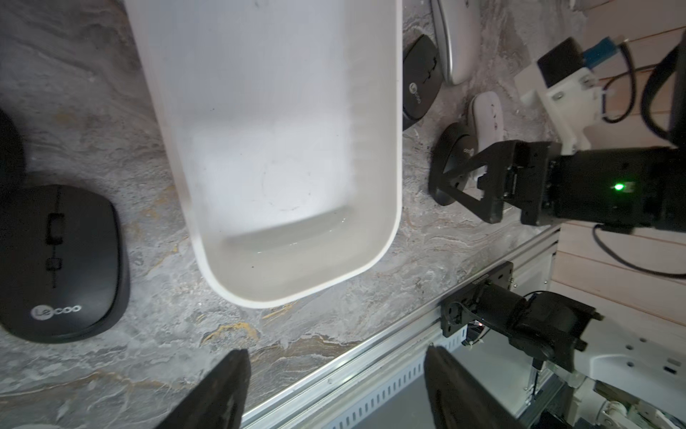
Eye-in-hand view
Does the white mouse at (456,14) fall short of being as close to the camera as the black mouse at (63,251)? yes
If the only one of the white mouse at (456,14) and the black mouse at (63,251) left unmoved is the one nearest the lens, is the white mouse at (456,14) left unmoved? no
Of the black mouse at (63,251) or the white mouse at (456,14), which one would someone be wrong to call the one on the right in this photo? the black mouse
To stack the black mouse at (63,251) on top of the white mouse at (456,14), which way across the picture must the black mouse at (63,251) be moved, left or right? right
